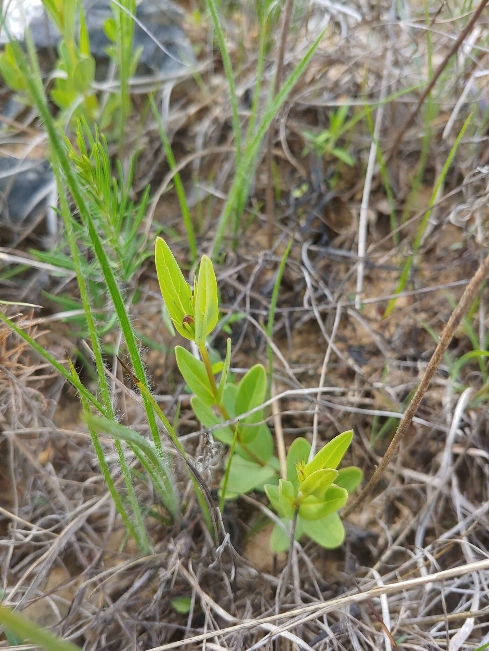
* **the pale green leaf at (x=174, y=290) len:** 0.025 metres
* **greater camera distance (the pale green leaf at (x=174, y=290), the plant stem at (x=220, y=405)):** the plant stem
